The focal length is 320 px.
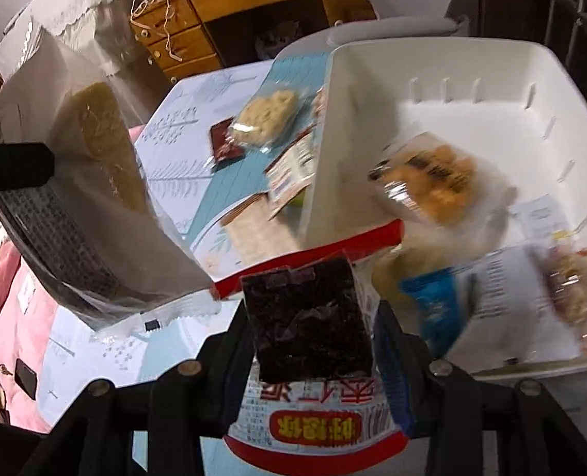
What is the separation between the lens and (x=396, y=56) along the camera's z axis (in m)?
0.290

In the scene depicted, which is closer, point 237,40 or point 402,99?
point 402,99

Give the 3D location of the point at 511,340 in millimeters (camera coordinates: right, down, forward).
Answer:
(133, 65, 154)

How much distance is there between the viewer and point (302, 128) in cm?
36.8

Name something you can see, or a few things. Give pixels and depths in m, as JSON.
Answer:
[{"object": "red-edged dark snack packet", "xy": [308, 325], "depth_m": 0.098}]

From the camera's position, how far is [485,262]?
183mm

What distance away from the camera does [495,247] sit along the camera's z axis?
216 mm

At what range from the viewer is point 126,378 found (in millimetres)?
294

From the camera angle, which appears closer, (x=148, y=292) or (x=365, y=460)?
(x=365, y=460)

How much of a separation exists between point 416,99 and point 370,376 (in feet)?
1.121

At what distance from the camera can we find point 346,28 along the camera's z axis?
1.374ft

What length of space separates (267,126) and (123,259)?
0.283 meters

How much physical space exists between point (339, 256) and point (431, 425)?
0.059 meters

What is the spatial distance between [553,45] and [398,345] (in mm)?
748

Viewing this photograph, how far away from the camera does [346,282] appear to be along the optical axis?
0.322 ft

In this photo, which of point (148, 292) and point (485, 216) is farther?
point (485, 216)

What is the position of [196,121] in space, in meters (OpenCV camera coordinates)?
(-0.158, -0.185, 0.467)

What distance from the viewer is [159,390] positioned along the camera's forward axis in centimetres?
6.8
